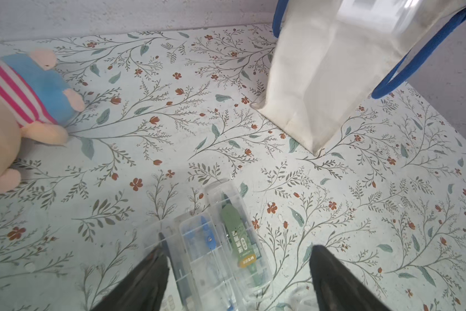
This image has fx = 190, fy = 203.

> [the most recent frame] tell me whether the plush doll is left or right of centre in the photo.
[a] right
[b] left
b
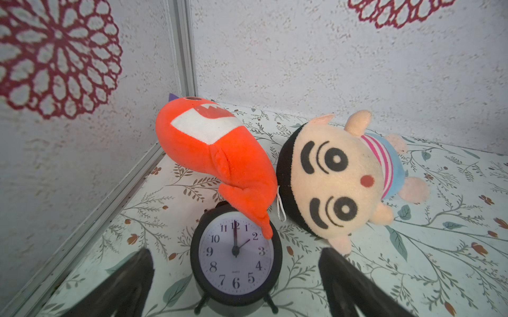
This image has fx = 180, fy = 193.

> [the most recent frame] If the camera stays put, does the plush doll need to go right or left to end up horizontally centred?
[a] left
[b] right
a
